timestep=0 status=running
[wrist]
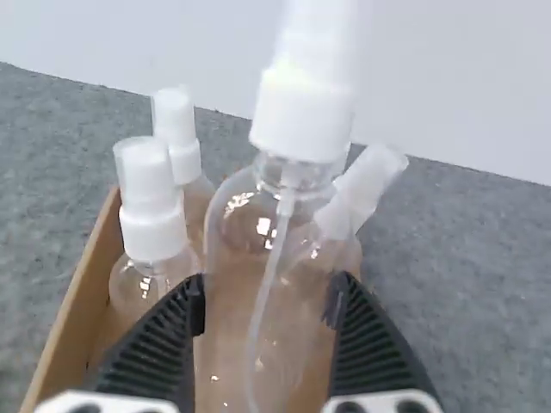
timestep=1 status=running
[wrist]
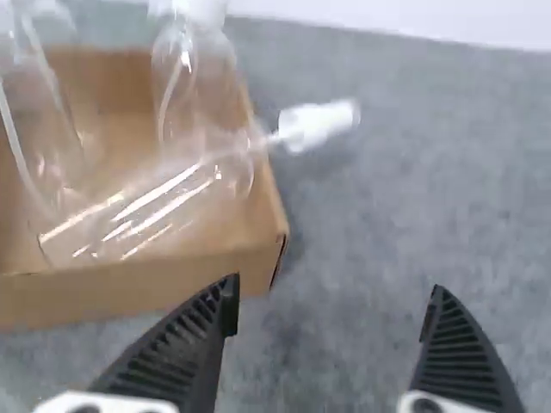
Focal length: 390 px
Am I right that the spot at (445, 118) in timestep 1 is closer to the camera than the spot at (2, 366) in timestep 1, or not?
no

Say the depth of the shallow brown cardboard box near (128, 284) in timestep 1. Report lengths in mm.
The camera sees the shallow brown cardboard box near (128, 284) in timestep 1 at a depth of 178 mm.

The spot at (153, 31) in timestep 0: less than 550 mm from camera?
yes

